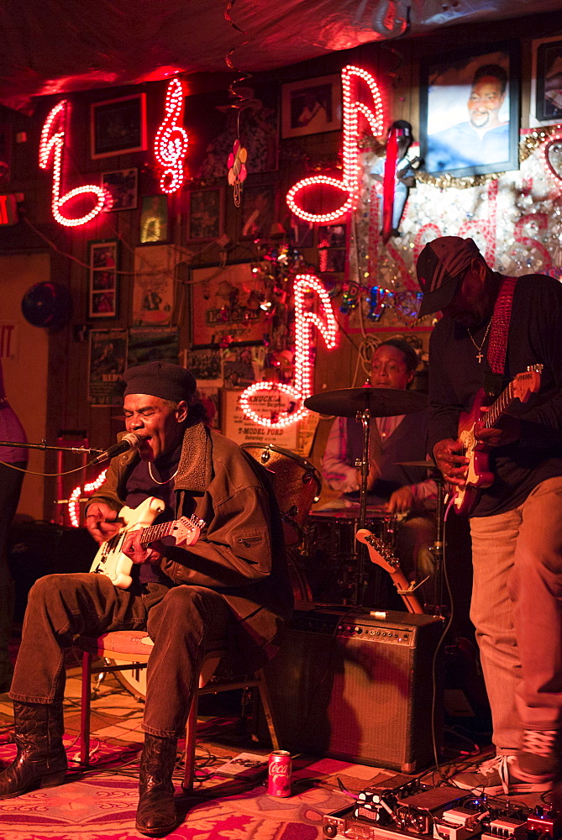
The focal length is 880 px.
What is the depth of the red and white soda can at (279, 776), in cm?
325.4
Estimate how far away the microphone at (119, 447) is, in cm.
329.5
